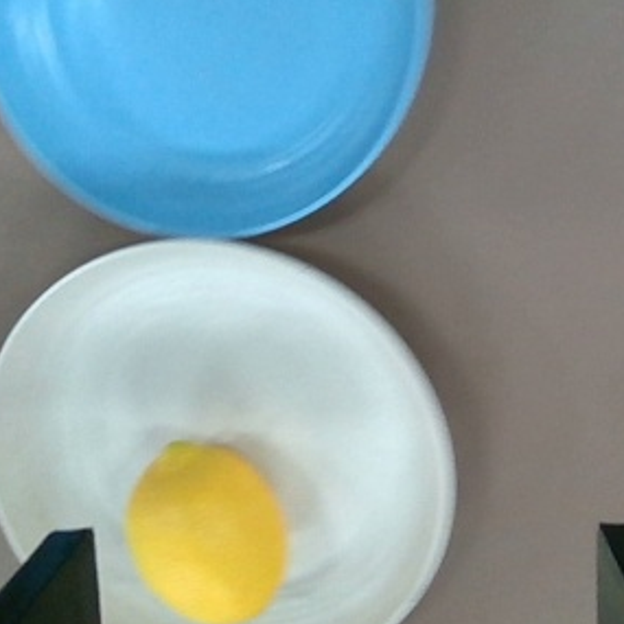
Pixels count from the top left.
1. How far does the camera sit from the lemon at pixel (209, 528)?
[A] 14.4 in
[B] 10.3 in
A
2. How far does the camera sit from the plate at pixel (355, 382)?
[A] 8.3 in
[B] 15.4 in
B
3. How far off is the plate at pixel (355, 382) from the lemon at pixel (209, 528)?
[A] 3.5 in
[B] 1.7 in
A
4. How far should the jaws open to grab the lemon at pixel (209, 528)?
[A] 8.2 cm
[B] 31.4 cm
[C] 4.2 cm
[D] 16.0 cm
A
